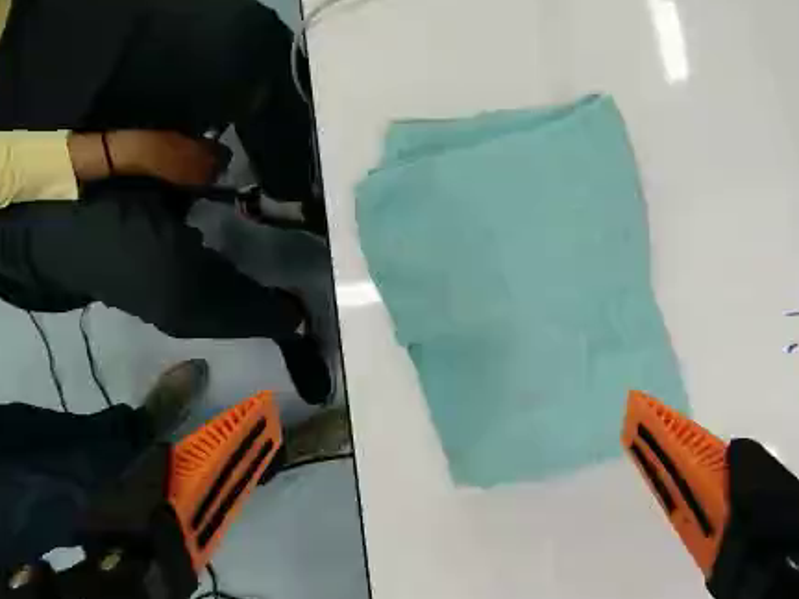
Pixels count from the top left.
In this wrist photo, which way must the green towel at column 529, row 307 be shifted sideways to sit at the horizontal centre?
[A] left
[B] right
Answer: A
is the green towel at column 529, row 307 too wide for a gripper opening of 260 mm?
[A] No
[B] Yes
Answer: A
